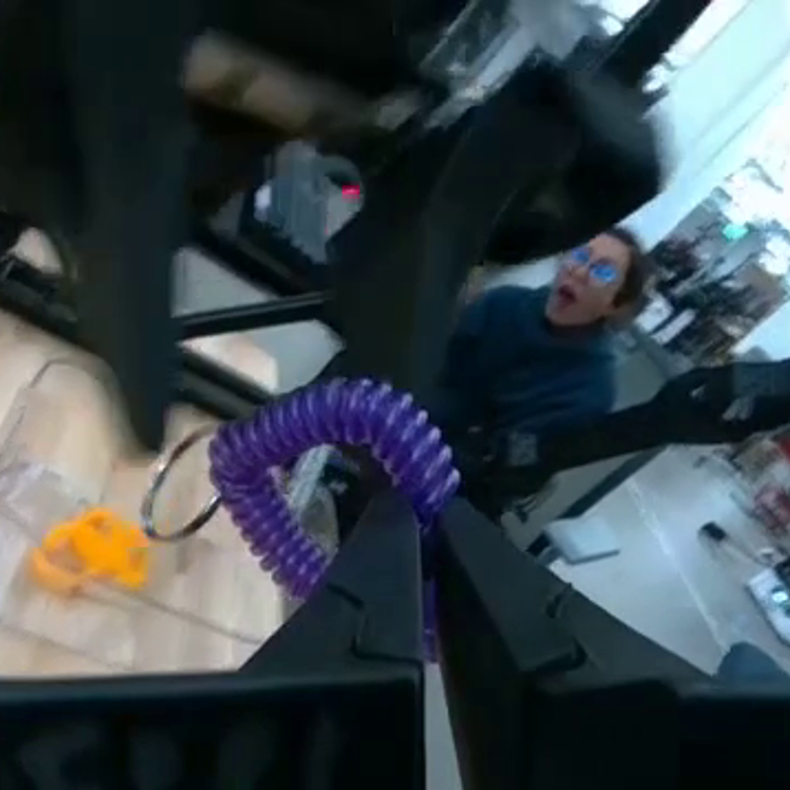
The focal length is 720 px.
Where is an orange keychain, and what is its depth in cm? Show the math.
Location: (91, 550)
Opposite edges: (29, 557), (149, 544)
Size in pixels = sqrt((149 - 29)**2 + (557 - 544)**2) = 121 px
Real size ~ 9.0 cm
Depth = focal length * real size / size in pixels = 720 * 9.0 / 121 = 53.6 cm
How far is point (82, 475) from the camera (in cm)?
59.8
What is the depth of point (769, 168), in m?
4.011
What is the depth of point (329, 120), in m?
0.153
